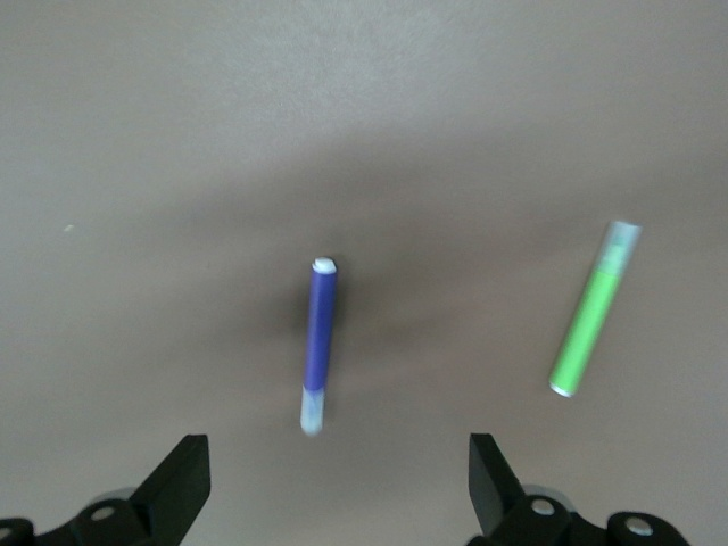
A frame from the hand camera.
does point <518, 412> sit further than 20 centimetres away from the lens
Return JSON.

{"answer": true}

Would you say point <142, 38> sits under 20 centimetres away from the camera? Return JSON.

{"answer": false}

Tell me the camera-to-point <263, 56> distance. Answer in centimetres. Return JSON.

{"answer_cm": 24.5}

